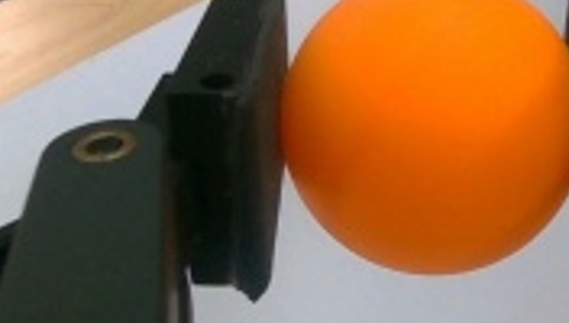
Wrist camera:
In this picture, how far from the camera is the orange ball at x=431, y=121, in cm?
8.9 centimetres
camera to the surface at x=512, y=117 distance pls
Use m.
0.089 metres
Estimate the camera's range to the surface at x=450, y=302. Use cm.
32.1 centimetres
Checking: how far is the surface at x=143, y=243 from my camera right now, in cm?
6.6 centimetres
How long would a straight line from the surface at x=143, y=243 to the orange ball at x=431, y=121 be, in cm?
4.1 centimetres
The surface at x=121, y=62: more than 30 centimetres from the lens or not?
yep
